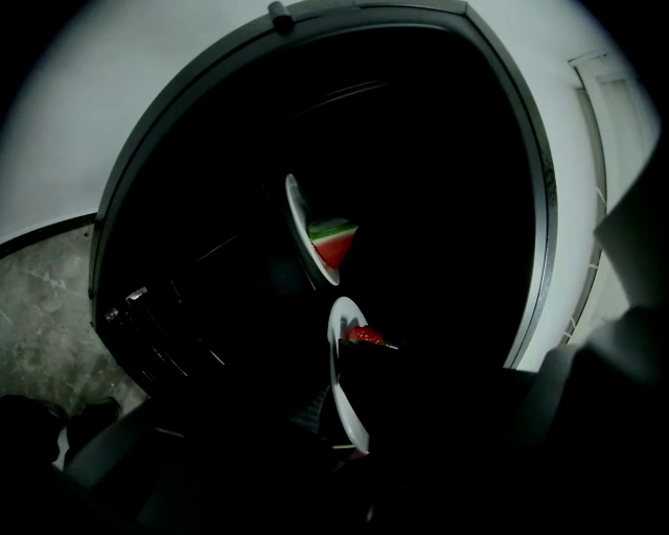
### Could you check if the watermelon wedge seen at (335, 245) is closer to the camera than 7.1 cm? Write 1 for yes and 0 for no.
0

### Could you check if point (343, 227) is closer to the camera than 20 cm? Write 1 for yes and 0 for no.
1

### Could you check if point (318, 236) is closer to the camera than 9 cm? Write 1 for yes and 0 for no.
0

